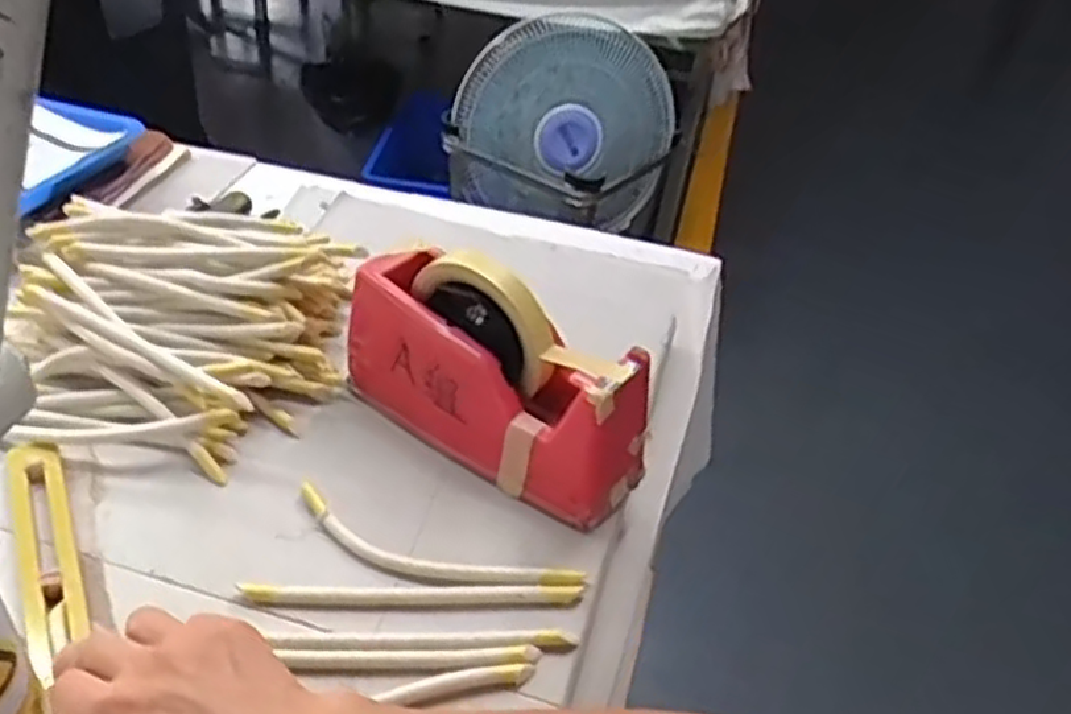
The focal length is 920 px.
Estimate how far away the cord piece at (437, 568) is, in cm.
53.3
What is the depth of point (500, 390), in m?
0.54
